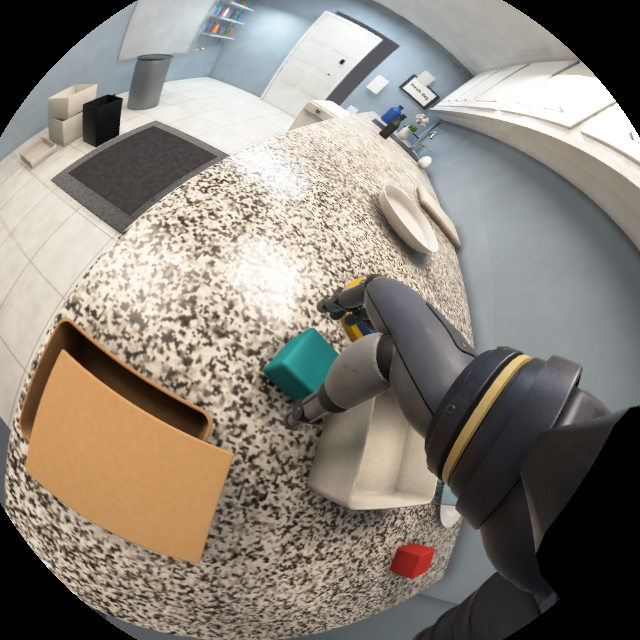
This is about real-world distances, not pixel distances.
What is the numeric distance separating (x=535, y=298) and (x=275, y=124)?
3461mm

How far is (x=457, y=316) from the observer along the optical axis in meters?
0.57

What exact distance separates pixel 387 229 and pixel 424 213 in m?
0.46

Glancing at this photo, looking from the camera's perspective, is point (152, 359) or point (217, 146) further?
point (217, 146)

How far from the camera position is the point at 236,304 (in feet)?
0.71

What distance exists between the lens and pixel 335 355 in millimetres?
203

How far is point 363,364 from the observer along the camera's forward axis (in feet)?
0.32

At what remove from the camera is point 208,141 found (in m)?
1.45

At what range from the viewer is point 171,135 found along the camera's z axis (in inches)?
47.27

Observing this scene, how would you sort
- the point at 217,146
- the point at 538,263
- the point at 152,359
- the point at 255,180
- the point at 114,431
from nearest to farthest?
the point at 114,431 < the point at 152,359 < the point at 255,180 < the point at 538,263 < the point at 217,146

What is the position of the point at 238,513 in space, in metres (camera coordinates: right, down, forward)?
(-0.075, 0.179, 0.140)

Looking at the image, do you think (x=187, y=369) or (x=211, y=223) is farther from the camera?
(x=211, y=223)

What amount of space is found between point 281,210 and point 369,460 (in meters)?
0.37

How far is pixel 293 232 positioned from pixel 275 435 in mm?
261

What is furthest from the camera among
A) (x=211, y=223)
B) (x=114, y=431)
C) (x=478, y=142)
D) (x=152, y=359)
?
(x=478, y=142)

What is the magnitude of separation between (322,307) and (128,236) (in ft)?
0.74

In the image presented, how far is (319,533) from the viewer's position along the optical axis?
168mm

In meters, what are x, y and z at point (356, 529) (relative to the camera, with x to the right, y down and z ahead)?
(0.046, 0.266, 0.190)

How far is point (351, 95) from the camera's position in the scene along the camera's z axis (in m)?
2.22

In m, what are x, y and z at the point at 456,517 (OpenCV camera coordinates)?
(0.303, 0.439, 0.284)

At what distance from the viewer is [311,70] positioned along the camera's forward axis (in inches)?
73.18

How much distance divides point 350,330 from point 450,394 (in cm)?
22.1

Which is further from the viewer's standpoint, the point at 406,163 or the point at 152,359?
the point at 406,163
